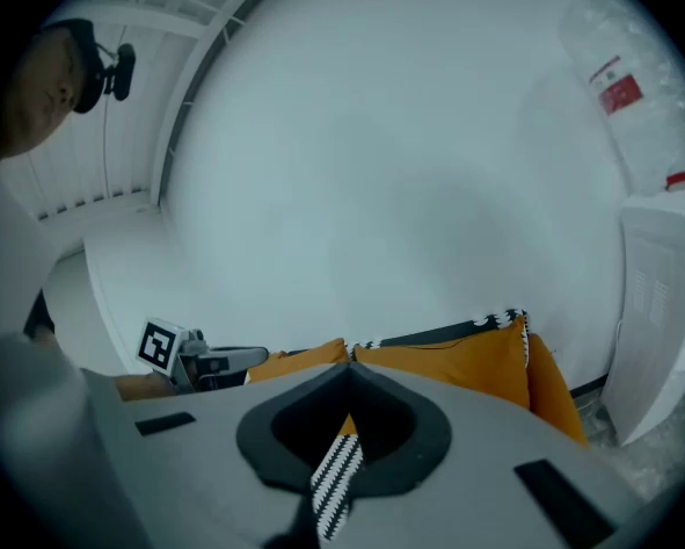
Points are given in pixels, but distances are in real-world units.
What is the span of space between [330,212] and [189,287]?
2197mm

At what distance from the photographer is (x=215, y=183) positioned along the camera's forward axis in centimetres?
89.3

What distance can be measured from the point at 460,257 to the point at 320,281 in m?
0.523

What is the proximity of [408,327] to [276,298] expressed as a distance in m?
0.684

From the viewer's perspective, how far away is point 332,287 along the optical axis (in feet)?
2.302

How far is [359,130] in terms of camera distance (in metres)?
0.447

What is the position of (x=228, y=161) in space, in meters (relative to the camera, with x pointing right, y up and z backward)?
(-0.634, 0.622, -0.774)

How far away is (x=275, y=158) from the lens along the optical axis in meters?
0.630

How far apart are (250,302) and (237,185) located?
0.714m

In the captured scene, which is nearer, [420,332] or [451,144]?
[451,144]

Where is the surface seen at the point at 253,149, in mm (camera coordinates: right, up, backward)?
(-424, 588, -669)

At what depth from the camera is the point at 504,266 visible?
0.380 metres

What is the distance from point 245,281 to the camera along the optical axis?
3.351ft

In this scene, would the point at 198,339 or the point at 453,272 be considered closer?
the point at 198,339

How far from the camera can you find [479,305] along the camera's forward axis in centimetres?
44.8

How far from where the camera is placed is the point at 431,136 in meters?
0.365

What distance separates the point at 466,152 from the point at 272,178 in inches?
27.93

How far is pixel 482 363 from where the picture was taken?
12.37 inches

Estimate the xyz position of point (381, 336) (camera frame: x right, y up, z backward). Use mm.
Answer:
(157, -247, -663)

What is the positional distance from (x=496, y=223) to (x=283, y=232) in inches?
30.33

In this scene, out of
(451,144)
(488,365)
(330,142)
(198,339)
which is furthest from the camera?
(330,142)

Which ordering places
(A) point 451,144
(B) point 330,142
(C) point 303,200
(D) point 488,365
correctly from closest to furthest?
(D) point 488,365 → (A) point 451,144 → (B) point 330,142 → (C) point 303,200

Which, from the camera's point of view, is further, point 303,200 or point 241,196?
point 241,196
